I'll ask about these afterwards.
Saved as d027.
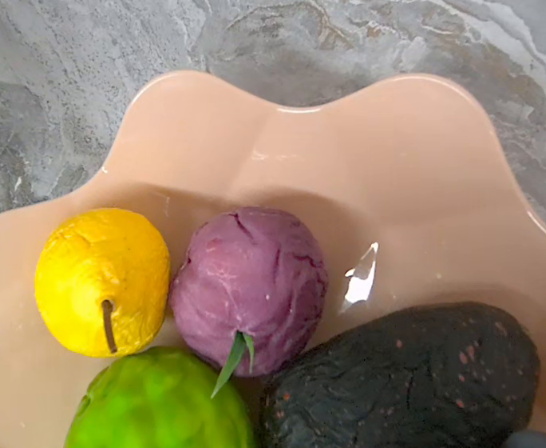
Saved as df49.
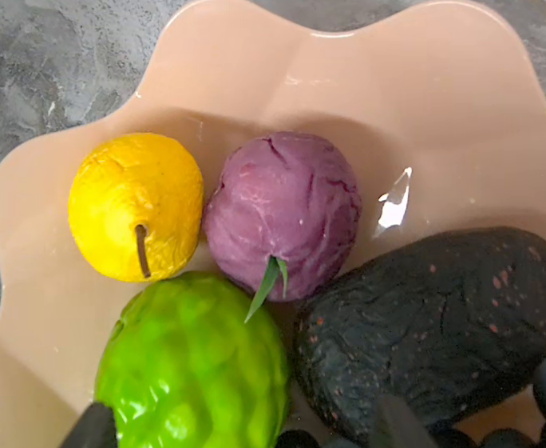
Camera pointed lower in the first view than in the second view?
no
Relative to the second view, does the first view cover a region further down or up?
up
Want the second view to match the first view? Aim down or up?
up
